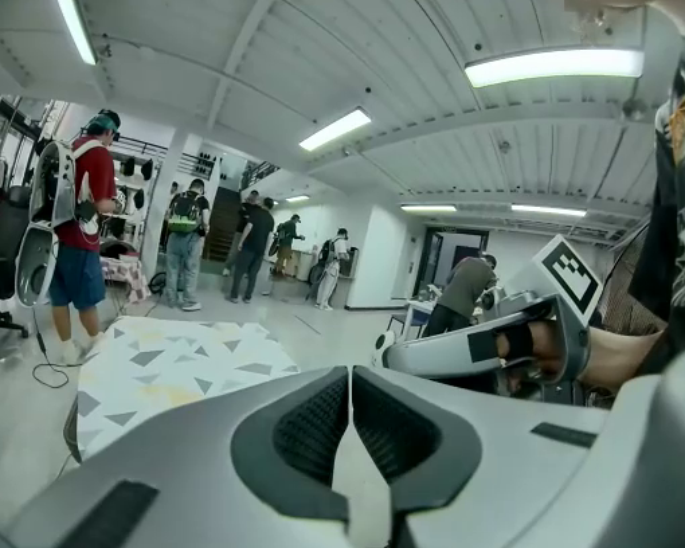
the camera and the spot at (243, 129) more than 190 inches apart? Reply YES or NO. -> NO
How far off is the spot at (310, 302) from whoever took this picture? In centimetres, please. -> 424.0
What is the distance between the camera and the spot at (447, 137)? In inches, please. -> 83.2
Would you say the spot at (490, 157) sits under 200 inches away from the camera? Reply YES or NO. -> YES
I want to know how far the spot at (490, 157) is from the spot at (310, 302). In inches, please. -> 160.2
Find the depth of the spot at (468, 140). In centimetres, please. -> 202.6
